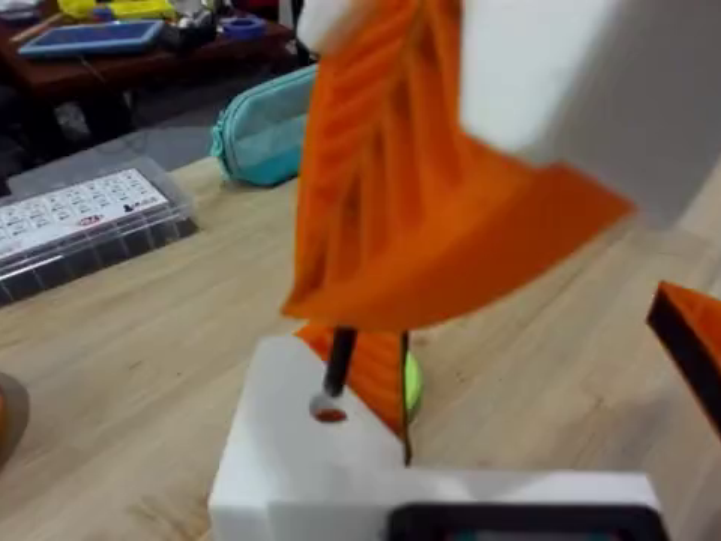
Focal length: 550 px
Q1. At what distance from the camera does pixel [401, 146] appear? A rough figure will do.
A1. That's 0.10 metres.

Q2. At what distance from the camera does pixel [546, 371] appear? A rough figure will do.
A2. That's 0.38 metres.

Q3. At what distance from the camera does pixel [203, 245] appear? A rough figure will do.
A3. That's 0.53 metres.

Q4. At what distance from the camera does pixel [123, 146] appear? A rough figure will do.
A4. That's 1.50 metres.

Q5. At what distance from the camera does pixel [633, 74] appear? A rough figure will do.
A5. That's 0.06 metres.

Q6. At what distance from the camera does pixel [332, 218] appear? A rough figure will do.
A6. That's 0.12 metres.

